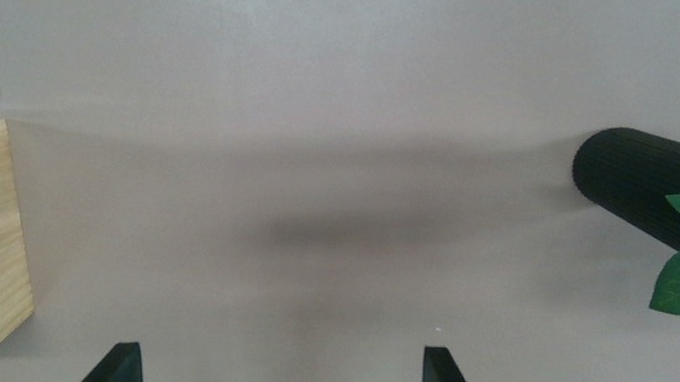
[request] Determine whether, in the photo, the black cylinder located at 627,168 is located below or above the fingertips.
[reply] Above
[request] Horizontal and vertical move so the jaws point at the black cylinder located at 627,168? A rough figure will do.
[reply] Right: 0.31 m, up: 0.04 m
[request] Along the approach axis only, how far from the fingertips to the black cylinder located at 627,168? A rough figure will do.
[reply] Roughly 0.30 m
